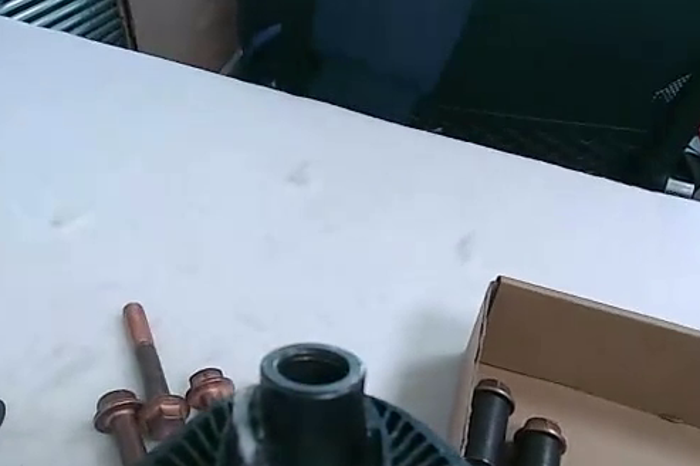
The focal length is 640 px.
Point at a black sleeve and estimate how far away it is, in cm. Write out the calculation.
Position in the image: (311, 459)
Endpoints: (239, 444), (368, 452)
Size in pixels = sqrt((368 - 239)^2 + (452 - 444)^2) = 129 px
Real size: about 2.4 cm
Depth = focal length * real size / size in pixels = 640 * 2.4 / 129 = 11.9 cm
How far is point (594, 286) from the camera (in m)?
0.385
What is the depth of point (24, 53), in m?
0.506
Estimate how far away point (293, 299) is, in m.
0.340
